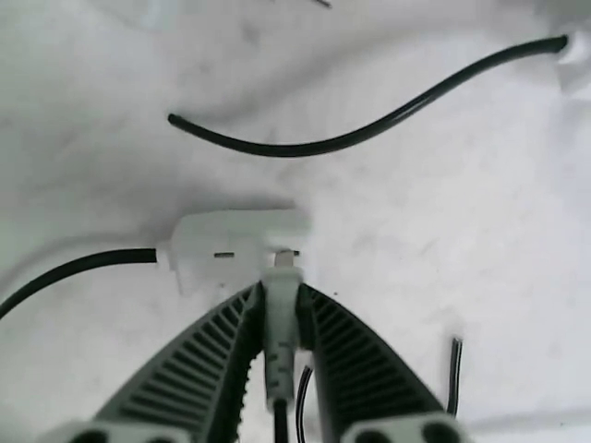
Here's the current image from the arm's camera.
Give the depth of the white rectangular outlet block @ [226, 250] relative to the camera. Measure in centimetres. around 14.6 cm
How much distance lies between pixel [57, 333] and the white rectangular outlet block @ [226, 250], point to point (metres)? around 0.087 m
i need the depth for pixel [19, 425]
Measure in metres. around 0.192 m
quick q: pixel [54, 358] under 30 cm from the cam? yes
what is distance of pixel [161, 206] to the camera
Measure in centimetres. around 15.4 cm
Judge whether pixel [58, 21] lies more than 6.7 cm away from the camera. yes
